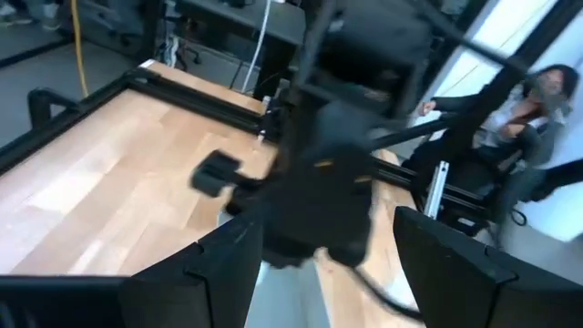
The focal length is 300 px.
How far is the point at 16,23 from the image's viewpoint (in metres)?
2.402

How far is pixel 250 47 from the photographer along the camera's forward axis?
96.3 centimetres

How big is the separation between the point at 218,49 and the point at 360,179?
3.437 meters

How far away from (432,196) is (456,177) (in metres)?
0.156

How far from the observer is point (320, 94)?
0.194 m

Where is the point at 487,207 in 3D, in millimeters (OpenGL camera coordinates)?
(535, -111, -809)

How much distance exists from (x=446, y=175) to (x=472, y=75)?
2.823m

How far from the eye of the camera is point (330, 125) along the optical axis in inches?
6.56

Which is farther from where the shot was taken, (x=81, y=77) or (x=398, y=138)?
(x=81, y=77)

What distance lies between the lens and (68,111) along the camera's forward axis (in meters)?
0.497

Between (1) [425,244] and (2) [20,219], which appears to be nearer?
(1) [425,244]

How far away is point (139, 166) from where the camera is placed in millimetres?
487

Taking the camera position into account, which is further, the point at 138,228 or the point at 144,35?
the point at 144,35

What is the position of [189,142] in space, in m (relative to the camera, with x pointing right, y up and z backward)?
(-0.207, 0.049, -0.586)

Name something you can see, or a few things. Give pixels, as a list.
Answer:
- seated person (524, 105)

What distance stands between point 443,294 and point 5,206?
48.0cm

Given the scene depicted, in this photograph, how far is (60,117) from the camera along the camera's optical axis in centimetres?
48.3

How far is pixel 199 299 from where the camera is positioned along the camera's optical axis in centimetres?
5.7
